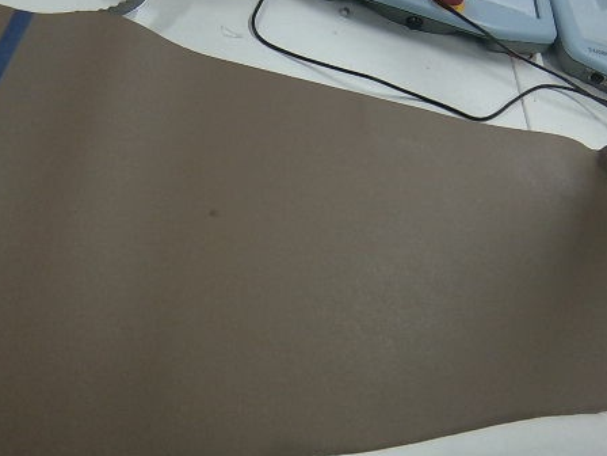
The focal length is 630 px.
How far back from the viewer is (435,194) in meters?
0.35

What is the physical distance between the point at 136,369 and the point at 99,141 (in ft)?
0.40

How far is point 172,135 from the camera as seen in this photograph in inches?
12.86

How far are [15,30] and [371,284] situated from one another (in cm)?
23.5

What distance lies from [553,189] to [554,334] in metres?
0.10

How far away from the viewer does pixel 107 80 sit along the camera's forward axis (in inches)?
13.28

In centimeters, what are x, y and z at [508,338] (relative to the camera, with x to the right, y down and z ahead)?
(10.0, 5.4, 30.7)

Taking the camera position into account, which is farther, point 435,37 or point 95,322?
point 435,37

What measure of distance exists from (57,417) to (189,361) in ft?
0.17

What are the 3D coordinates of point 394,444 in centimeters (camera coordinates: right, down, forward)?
(3.8, 8.9, 25.7)

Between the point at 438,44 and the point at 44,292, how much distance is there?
0.50 meters

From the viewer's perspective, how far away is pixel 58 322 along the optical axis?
0.818 ft

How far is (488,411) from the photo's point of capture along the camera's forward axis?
0.28 meters

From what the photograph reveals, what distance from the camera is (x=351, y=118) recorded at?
0.37m

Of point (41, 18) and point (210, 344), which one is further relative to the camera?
point (41, 18)

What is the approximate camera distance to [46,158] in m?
0.30

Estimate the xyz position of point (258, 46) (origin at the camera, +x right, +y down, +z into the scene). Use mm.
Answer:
(-40, -159, 559)

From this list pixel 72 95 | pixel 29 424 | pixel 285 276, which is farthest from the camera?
pixel 72 95

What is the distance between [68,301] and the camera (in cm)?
25.6

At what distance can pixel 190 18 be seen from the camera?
1.826 feet

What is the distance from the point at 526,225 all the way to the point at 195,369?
0.21 meters

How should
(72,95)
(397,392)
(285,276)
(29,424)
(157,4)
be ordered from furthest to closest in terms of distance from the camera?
1. (157,4)
2. (72,95)
3. (285,276)
4. (397,392)
5. (29,424)

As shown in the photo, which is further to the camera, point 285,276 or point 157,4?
point 157,4
